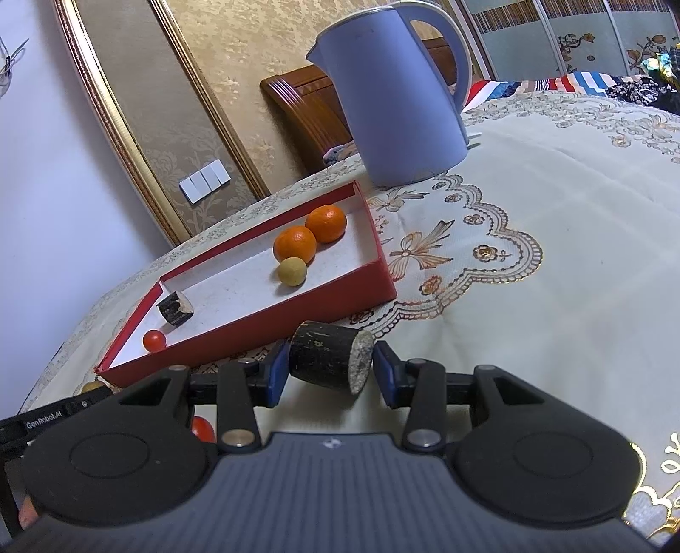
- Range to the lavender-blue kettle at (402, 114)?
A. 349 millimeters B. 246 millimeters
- A
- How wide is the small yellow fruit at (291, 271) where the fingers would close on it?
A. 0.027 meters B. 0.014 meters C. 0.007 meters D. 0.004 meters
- A
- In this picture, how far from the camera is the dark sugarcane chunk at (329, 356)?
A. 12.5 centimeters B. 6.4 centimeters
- A
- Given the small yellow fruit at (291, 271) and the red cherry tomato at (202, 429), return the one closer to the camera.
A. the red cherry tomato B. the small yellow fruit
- A
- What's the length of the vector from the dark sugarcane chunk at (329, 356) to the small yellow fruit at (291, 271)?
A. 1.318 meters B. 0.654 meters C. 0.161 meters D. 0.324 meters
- C
